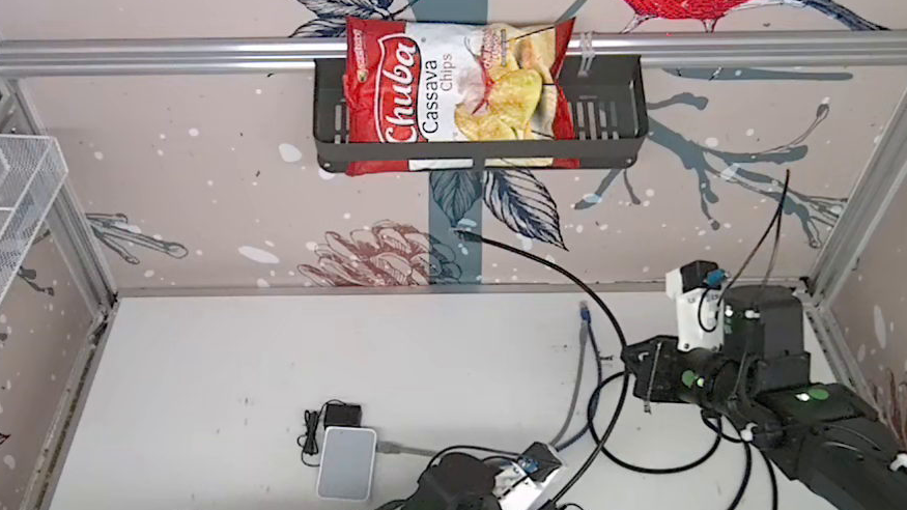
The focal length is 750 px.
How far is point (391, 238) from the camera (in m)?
1.234
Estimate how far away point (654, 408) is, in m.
1.091
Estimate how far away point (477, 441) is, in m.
1.054
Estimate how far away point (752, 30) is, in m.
0.972
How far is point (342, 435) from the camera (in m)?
1.022
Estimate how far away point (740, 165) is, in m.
1.131
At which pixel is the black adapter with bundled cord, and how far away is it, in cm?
(334, 414), 105.1 cm
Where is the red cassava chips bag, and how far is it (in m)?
(406, 80), 0.907 m
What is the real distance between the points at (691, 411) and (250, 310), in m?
0.706
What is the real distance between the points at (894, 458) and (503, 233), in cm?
74.9
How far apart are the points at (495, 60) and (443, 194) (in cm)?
30.5
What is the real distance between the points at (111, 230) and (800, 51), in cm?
102.5
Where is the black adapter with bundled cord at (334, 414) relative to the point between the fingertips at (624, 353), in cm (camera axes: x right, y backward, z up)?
-35.6, -18.3, -8.4
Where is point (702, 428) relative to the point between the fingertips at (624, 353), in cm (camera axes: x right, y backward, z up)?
5.4, 9.8, -7.6
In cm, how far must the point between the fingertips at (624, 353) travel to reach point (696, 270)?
14.0
